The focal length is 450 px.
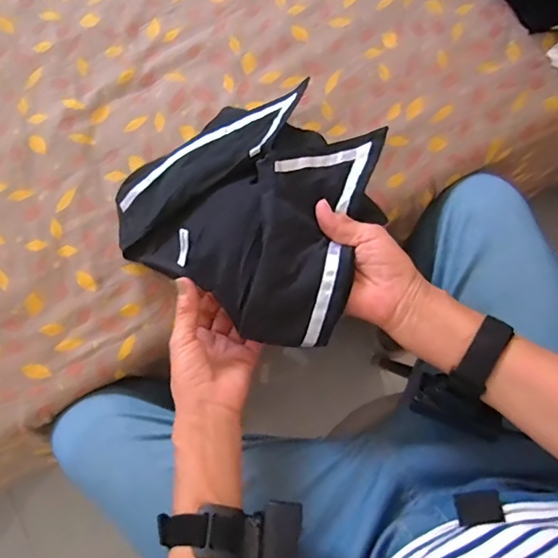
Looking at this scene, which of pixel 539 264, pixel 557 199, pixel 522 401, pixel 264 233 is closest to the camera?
pixel 522 401

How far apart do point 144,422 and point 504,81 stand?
57.1 cm

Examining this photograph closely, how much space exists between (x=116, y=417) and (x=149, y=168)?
0.878ft

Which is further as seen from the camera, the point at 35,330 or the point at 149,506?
the point at 35,330

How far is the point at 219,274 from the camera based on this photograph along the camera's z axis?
0.417 m

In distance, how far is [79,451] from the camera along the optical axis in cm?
45.1

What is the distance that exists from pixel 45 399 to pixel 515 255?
525 mm

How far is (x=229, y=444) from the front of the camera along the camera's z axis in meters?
0.378

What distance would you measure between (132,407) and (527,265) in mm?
442

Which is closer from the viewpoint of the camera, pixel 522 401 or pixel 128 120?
pixel 522 401

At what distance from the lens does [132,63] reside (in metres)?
0.546

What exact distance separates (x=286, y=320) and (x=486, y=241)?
0.260 m

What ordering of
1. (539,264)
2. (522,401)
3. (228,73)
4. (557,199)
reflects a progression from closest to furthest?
(522,401) → (539,264) → (228,73) → (557,199)

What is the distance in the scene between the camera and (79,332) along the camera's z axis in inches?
19.43

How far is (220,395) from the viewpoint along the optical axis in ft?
1.285

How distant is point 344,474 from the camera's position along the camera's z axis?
0.431 metres

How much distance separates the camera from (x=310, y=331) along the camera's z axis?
397 mm

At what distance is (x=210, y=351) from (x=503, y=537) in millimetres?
271

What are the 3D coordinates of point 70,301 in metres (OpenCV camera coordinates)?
(-0.233, 0.025, 0.496)

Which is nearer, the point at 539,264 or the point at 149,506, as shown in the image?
the point at 149,506

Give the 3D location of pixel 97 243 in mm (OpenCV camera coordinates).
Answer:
(-206, -40, 502)

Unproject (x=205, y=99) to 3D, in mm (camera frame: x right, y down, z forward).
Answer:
(-89, -218, 538)

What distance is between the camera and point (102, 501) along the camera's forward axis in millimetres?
454
